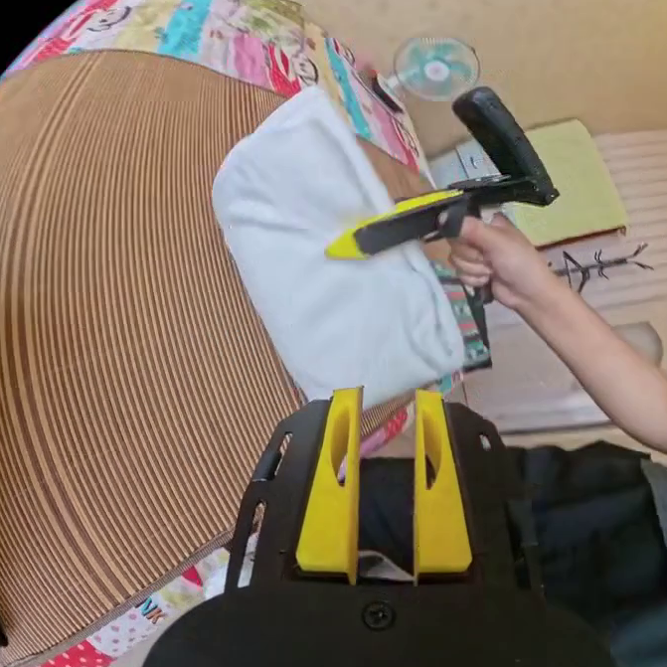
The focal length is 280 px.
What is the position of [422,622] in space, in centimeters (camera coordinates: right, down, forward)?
(1.4, 5.3, 3.1)

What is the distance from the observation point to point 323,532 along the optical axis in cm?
6.0

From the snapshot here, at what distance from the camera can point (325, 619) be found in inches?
1.38

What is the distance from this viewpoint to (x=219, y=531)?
0.236 m

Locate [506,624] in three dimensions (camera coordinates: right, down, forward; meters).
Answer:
(0.030, 0.054, 0.025)

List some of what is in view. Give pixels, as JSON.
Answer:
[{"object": "ribbed woven mat", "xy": [89, 308]}, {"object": "fan", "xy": [437, 68]}, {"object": "white long sleeve", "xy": [328, 298]}, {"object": "patchwork quilt", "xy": [209, 20]}]

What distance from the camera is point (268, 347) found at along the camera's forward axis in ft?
1.185

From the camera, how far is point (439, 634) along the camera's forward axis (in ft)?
0.091

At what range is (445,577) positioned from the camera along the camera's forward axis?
0.044 m

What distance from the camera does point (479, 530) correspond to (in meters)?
0.052

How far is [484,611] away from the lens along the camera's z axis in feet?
0.096
